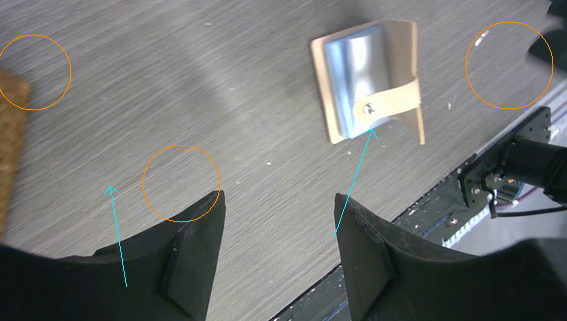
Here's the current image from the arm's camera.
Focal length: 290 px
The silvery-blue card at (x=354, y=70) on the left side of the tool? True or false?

False

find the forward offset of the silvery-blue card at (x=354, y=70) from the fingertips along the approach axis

The silvery-blue card at (x=354, y=70) is 16.1 cm ahead.

